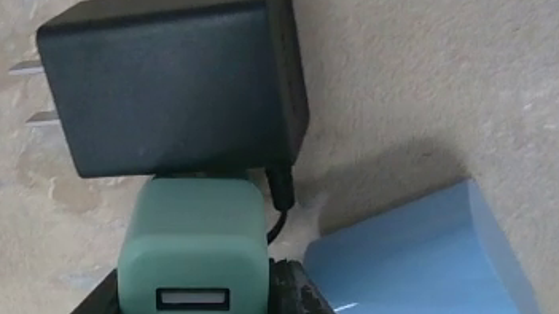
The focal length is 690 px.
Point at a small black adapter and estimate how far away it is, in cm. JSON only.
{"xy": [171, 62], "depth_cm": 12.9}
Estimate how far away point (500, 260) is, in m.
0.143
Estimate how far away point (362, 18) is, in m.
0.145
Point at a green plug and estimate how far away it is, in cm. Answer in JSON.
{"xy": [195, 251], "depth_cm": 11.3}
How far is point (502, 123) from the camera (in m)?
0.149
